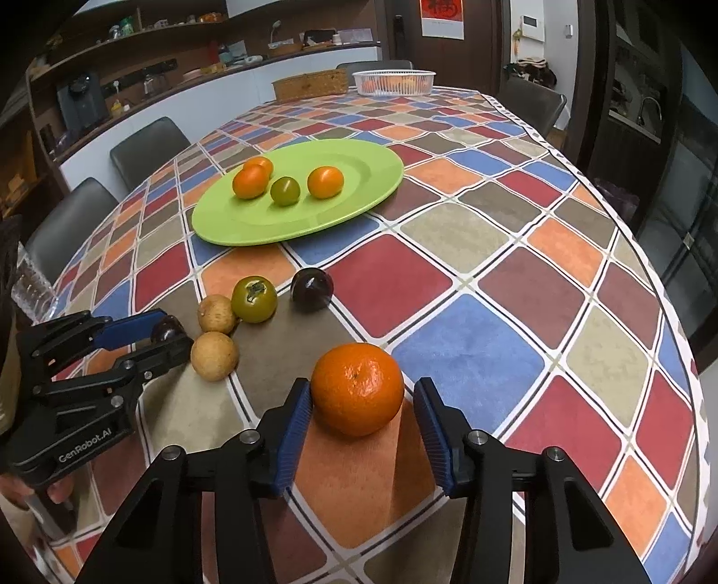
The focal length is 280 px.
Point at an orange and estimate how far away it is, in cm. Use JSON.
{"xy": [357, 382], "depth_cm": 10.3}
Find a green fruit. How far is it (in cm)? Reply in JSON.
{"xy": [285, 191], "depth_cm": 22.4}
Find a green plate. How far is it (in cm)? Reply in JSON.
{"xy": [223, 219], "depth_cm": 22.8}
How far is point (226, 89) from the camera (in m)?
1.12
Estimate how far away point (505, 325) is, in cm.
14.7
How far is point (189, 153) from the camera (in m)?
0.51
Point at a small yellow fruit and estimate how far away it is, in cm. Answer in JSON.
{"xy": [213, 356], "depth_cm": 12.7}
